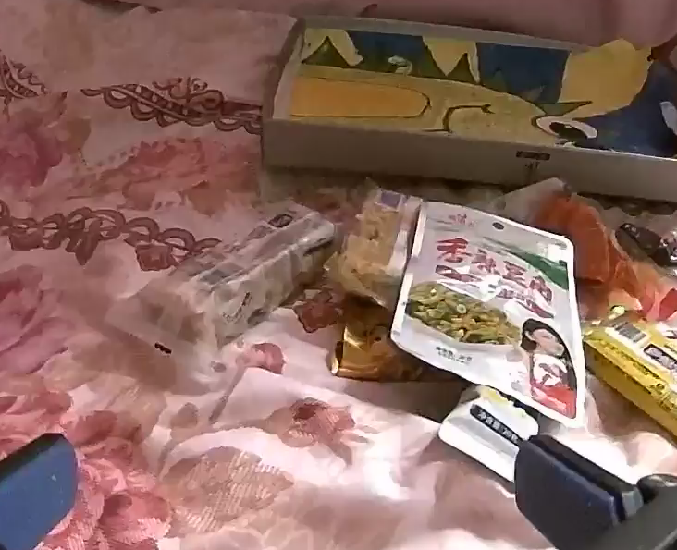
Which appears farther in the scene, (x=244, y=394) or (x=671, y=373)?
(x=671, y=373)

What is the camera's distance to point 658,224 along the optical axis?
459 mm

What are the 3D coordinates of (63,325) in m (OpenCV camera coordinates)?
(-0.148, 0.028, 0.348)

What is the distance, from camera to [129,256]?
1.243 feet

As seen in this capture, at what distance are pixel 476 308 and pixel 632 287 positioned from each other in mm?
128

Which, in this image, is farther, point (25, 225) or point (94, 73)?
point (94, 73)

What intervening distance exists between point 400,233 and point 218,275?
113 millimetres

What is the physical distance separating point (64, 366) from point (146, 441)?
0.238ft

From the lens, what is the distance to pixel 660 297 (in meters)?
0.40

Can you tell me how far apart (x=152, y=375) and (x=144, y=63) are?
395 millimetres

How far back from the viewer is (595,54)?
634 millimetres

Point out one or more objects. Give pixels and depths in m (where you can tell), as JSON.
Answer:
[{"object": "clear wrapped packet", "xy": [223, 275]}, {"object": "shallow grey box", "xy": [484, 160], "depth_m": 0.455}]

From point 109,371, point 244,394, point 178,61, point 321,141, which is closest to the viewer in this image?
point 244,394

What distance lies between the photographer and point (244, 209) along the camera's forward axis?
1.454 feet

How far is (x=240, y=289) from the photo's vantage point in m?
0.34

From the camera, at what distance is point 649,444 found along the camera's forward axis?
30.0cm

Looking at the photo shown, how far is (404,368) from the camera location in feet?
1.10

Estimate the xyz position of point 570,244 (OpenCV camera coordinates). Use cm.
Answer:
(14.4, -1.9, 41.1)
